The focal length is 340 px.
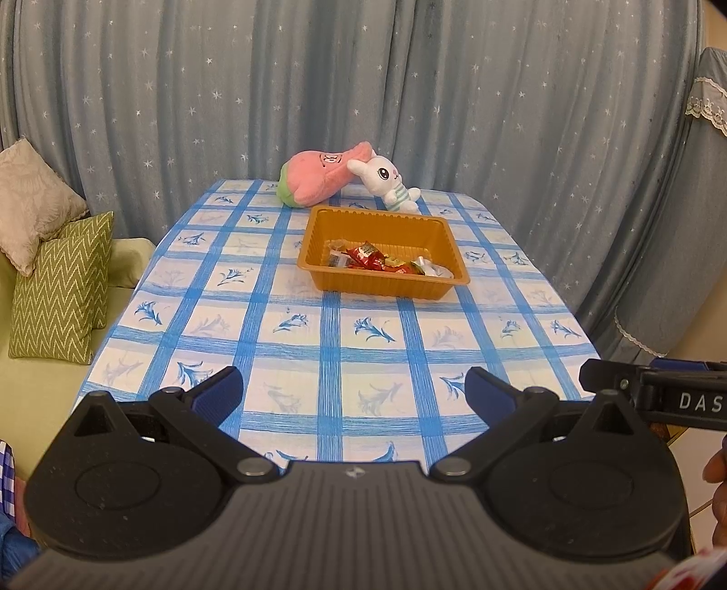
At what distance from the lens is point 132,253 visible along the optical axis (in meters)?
0.926

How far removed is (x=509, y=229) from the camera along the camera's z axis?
1.112 m

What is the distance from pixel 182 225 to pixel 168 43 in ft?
1.974

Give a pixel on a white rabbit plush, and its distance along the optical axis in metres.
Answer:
[386, 181], 0.738 metres

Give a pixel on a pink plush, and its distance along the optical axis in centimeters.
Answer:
(317, 179), 73.4 centimeters

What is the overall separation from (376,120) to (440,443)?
0.822 m

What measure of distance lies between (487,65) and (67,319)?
141.8 centimetres

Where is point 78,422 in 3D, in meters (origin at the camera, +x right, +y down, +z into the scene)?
(-0.073, 0.036, 0.062)

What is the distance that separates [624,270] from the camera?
3.961 feet

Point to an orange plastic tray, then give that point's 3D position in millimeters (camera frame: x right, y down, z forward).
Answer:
(386, 223), at (64, -126, 663)

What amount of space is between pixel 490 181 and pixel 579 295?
0.686m

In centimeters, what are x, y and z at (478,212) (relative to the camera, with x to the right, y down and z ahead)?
(35.0, -20.8, 89.6)

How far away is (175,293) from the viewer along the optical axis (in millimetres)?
508

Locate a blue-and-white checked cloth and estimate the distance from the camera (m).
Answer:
(345,336), 0.480 m

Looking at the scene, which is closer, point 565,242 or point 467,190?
point 467,190

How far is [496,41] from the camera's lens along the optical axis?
29.70 inches

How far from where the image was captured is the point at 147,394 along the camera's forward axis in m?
0.351

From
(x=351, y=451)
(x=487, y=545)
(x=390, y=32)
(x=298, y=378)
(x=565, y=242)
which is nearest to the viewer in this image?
(x=487, y=545)

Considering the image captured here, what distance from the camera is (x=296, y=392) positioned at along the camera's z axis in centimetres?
39.3

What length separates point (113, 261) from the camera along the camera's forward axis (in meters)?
0.919

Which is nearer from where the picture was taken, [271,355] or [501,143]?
[271,355]
